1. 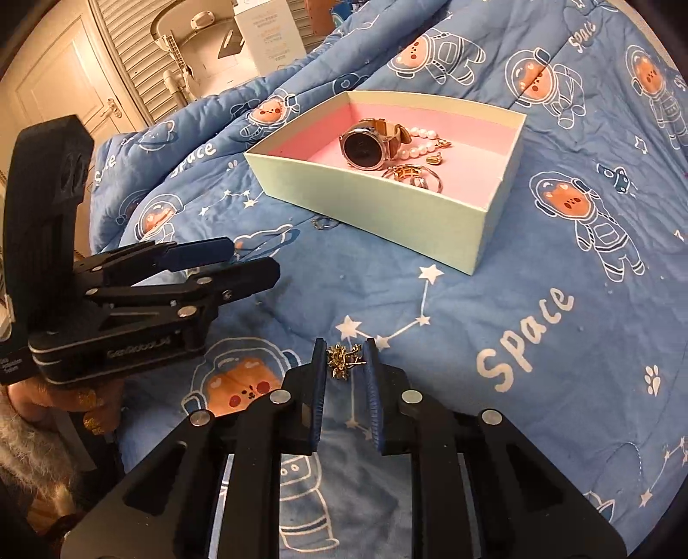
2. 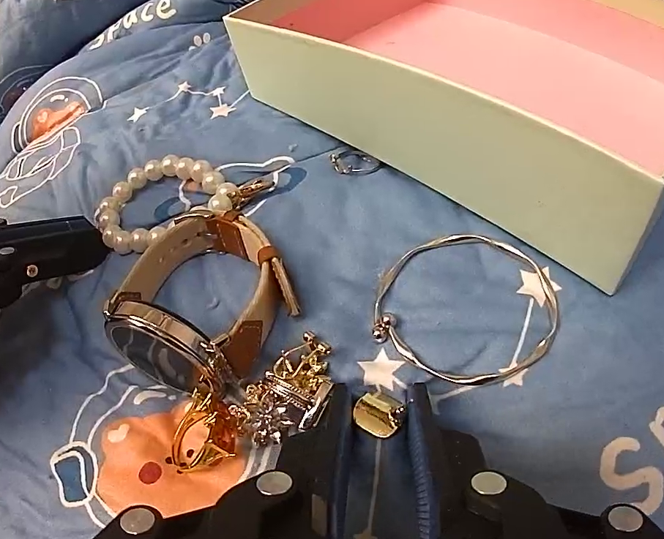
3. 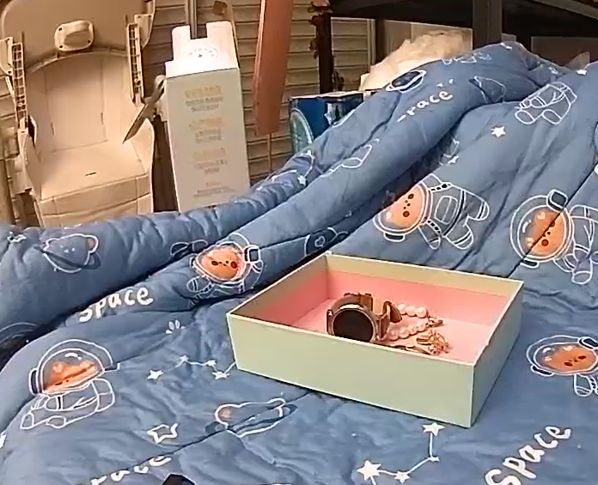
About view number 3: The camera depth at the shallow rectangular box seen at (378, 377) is 343 mm.
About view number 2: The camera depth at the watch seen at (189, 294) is 153 mm.
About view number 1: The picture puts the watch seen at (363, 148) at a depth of 204 mm.
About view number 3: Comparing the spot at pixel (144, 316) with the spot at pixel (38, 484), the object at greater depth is the spot at pixel (144, 316).
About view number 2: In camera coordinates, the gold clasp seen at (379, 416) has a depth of 113 mm.
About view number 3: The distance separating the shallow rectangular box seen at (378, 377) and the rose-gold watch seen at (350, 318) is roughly 87 mm.
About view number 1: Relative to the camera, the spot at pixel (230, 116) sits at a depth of 288 mm.
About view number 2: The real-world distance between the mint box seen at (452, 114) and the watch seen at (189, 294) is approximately 105 mm.
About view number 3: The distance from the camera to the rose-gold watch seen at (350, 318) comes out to 425 mm.
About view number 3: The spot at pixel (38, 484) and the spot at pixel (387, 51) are 2153 mm apart.
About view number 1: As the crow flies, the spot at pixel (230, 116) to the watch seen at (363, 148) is 220 mm.
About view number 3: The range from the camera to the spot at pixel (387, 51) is 2137 mm.
